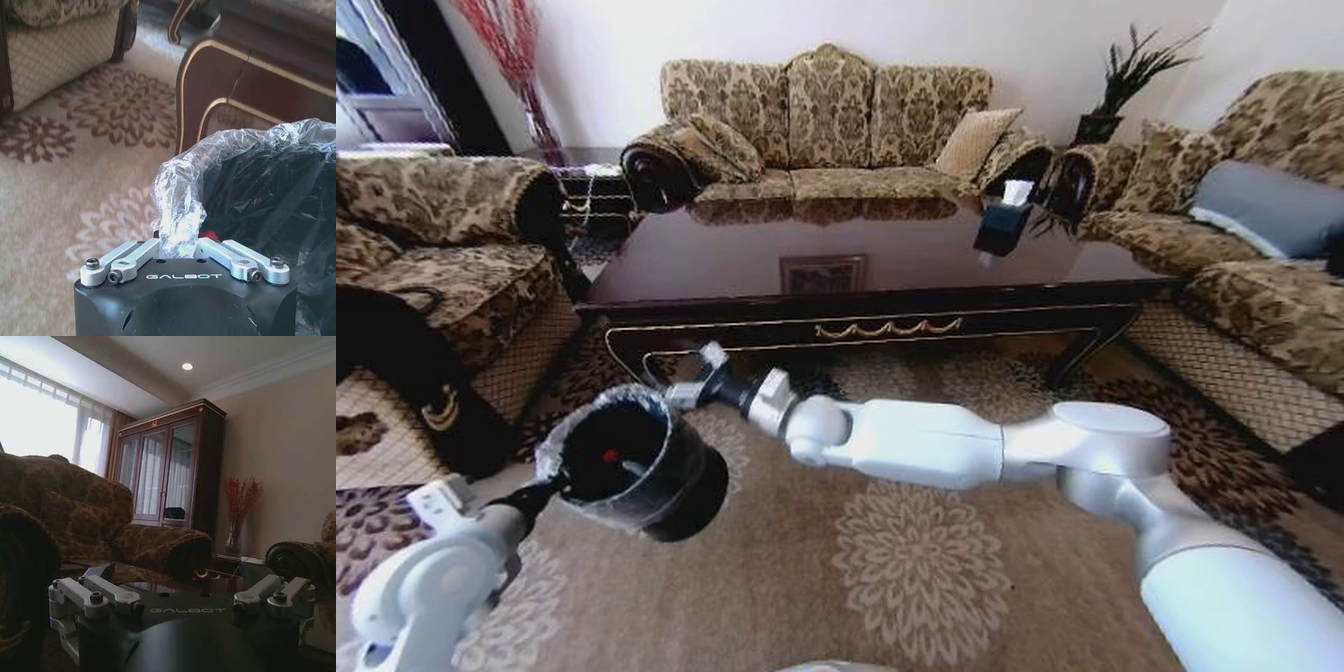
- the surface at (239,269) to the surface at (227,122) dist: 49.7 centimeters
- the surface at (160,26) to the surface at (128,111) dist: 121.6 centimeters
- the surface at (207,21) to the surface at (29,255) dist: 191.9 centimeters
